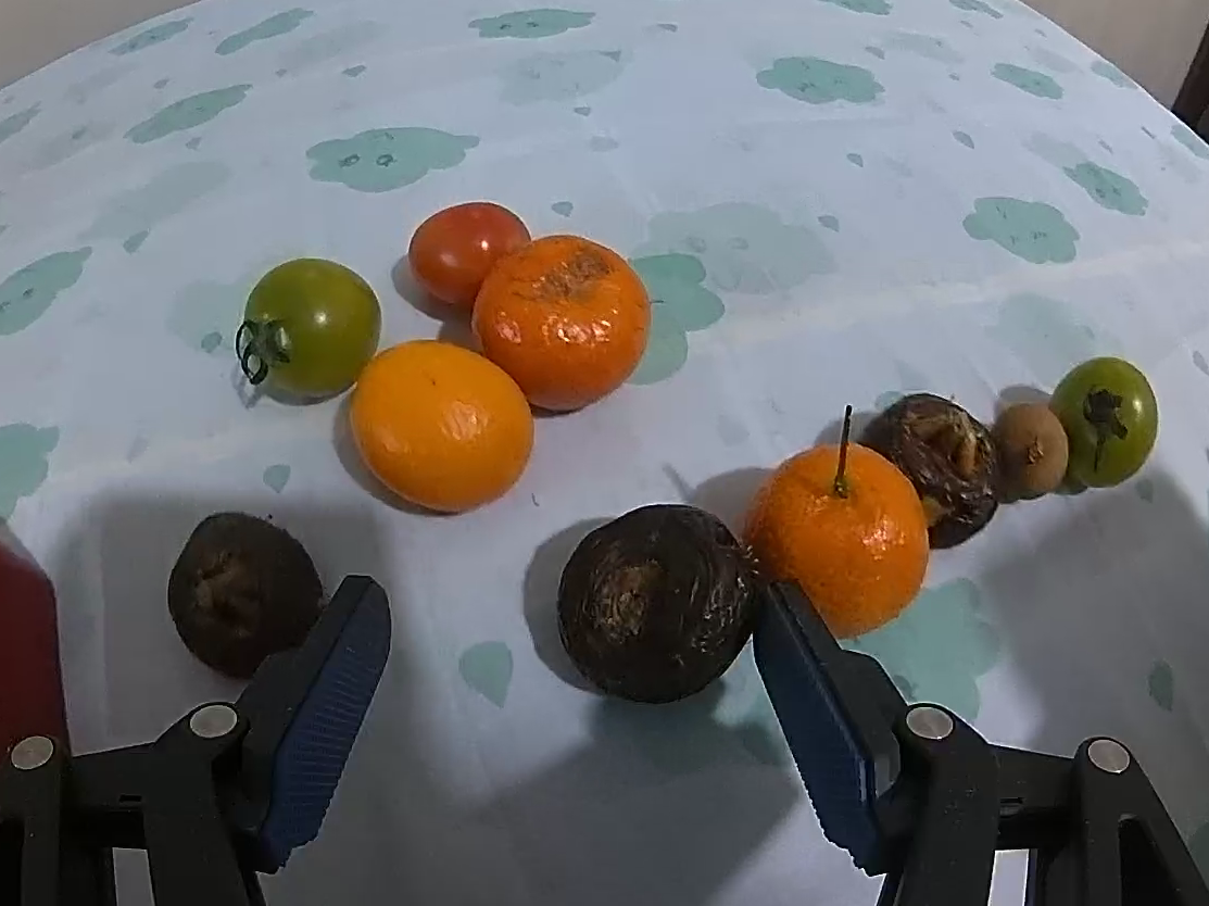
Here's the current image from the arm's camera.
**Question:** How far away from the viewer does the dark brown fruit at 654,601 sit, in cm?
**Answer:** 11.4

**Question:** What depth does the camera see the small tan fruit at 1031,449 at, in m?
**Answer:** 0.139

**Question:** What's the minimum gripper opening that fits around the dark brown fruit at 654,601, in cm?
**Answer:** 3.9

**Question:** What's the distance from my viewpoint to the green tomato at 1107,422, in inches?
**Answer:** 5.3

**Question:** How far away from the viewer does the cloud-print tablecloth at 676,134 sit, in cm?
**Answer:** 24.5

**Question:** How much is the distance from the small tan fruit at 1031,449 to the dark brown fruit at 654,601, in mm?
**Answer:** 107

